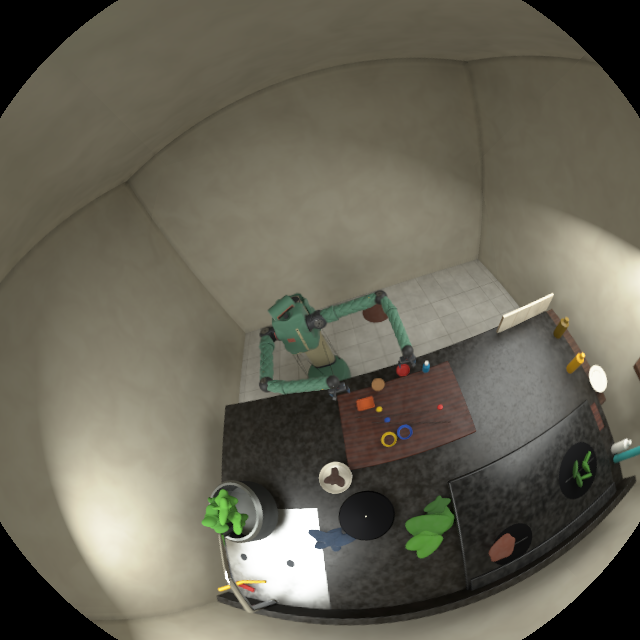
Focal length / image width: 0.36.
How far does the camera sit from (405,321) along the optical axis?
9.949 ft

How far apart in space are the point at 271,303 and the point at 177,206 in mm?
2039

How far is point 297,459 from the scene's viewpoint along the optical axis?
5.059 feet

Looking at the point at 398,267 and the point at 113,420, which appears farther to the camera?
the point at 398,267

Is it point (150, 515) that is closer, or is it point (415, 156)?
point (150, 515)

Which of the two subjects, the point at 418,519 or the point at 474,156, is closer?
the point at 418,519

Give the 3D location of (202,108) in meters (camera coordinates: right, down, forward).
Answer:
(-1.017, -1.830, 1.172)

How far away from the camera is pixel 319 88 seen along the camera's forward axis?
4.765ft

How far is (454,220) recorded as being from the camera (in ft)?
8.900

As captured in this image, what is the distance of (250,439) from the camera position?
5.800ft

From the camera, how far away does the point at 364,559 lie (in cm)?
89.0

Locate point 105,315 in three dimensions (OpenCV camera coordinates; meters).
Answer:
(-1.927, -0.040, 1.406)

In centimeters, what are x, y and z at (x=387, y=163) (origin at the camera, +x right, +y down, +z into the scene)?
(78.4, -181.7, 213.6)

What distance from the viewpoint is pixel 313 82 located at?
139.4 cm

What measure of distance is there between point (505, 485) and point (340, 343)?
8.601 ft

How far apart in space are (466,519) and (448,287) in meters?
3.080

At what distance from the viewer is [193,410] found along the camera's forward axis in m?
2.183

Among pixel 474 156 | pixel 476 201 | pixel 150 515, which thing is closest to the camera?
pixel 150 515

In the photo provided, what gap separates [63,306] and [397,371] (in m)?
2.806

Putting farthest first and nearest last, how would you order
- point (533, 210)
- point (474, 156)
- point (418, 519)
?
point (474, 156) > point (533, 210) > point (418, 519)

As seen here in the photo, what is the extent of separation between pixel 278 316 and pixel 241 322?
233.9cm

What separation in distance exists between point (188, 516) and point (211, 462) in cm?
75.7

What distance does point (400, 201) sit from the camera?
2508 mm
